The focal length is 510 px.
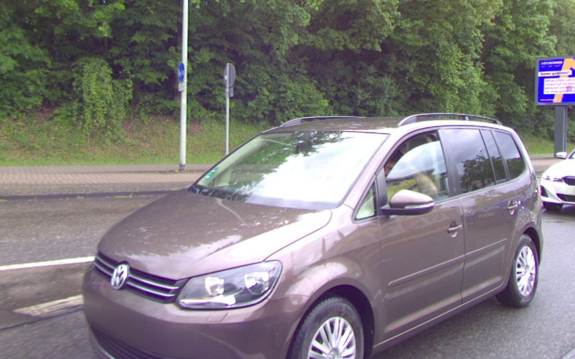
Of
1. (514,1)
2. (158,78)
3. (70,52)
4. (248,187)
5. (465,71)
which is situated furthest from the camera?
(514,1)

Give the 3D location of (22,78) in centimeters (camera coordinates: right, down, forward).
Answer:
(-933, -339, 1688)

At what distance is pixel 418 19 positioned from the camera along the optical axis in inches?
907

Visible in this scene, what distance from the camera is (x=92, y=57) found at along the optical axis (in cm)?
1760

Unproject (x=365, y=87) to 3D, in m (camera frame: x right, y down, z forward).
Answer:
(3.80, -4.39, 25.62)

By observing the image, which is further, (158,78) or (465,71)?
(465,71)

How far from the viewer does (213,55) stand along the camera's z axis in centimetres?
2059

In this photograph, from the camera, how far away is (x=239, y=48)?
22.0 meters

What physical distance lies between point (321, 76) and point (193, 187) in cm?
2235

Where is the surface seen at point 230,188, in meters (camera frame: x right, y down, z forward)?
(-0.49, 0.07, 4.28)

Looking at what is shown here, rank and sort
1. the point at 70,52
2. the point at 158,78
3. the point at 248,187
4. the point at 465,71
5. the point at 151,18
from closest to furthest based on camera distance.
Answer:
1. the point at 248,187
2. the point at 151,18
3. the point at 70,52
4. the point at 158,78
5. the point at 465,71

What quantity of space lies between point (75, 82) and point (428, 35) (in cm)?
1586

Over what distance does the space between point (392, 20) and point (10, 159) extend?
51.1 ft

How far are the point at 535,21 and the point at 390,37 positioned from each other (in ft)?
45.5

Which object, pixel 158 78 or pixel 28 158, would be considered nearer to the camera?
pixel 28 158

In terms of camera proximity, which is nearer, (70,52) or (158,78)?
(70,52)

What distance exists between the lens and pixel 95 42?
67.2 feet

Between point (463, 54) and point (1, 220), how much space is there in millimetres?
26285

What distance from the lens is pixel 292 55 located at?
26168 millimetres

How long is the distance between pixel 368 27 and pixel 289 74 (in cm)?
523

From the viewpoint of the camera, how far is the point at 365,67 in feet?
84.6

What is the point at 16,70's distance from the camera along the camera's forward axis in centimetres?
1660

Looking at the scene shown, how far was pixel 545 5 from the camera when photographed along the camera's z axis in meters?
34.5
